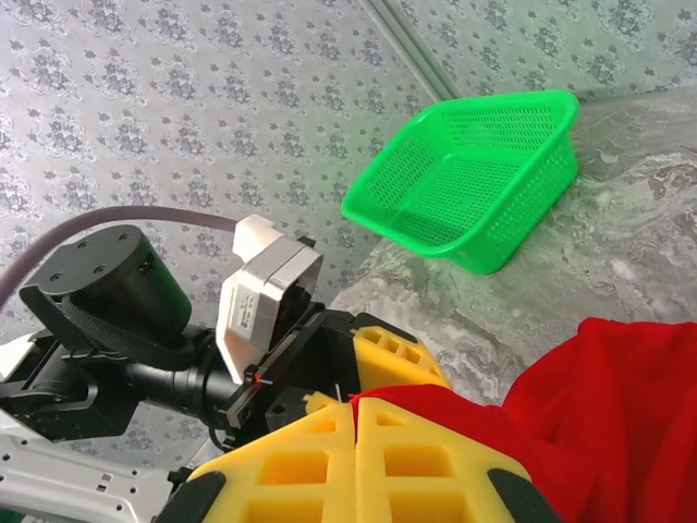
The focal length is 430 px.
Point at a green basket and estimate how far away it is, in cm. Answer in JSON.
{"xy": [471, 174], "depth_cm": 71.1}
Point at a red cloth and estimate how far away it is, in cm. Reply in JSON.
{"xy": [599, 418], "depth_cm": 30.0}
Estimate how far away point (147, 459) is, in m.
0.762
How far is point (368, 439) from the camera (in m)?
0.073
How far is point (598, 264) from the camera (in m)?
0.444
